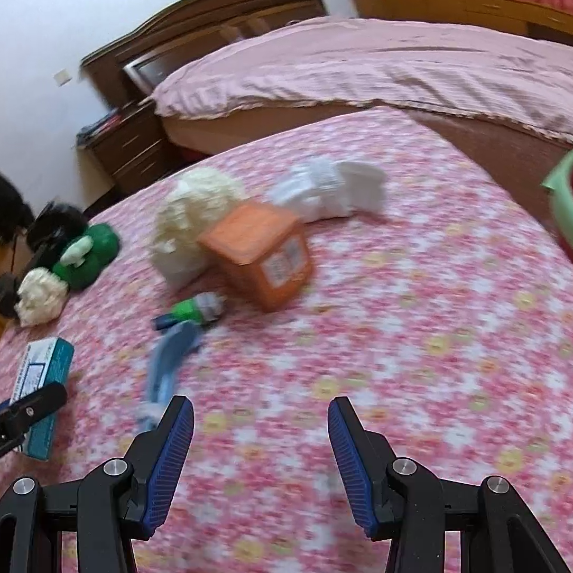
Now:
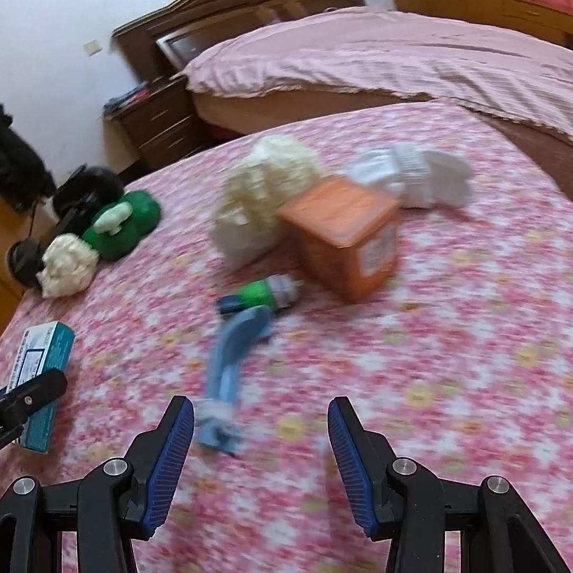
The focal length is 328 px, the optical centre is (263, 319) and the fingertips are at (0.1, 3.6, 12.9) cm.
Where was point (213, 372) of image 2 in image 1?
[151, 381]
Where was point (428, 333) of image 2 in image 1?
[337, 332]
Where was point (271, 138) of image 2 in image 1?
[193, 173]
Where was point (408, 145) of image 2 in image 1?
[329, 159]
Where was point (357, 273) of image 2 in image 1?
[267, 285]
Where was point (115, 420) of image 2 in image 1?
[82, 427]
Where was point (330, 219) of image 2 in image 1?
[237, 240]
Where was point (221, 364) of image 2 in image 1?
[158, 374]
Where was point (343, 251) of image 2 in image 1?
[245, 267]
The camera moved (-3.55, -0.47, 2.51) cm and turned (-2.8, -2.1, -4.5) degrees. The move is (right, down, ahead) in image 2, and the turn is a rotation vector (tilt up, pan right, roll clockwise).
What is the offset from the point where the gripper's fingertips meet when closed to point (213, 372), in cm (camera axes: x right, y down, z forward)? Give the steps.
Same point in image 1: (151, 381)
Lens distortion: too large to triangulate
Estimated depth ≈ 15.4 cm
Right of the camera = (x − centre x) × depth ÷ focal length = (213 − 263) × 15.4 ÷ 328 = -2.3 cm
Down from the camera = (y − centre y) × depth ÷ focal length = (372 − 319) × 15.4 ÷ 328 = 2.5 cm
Offset = (right, down, depth) − fingertips = (-2.3, 2.5, 15.4) − (0.1, 3.6, 12.9) = (-2.4, -1.1, 2.5) cm
Between the fingers? no
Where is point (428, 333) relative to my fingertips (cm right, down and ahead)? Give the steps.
Same point in image 1: (337, 332)
Lens distortion: too large to triangulate
Estimated depth ≈ 14.6 cm
Right of the camera ≈ 8.1 cm
Down from the camera ≈ 0.7 cm
Offset = (right, down, depth) − fingertips = (8.1, 0.7, 14.6) − (0.1, 3.6, 12.9) = (8.0, -2.9, 1.7) cm
Between the fingers? no
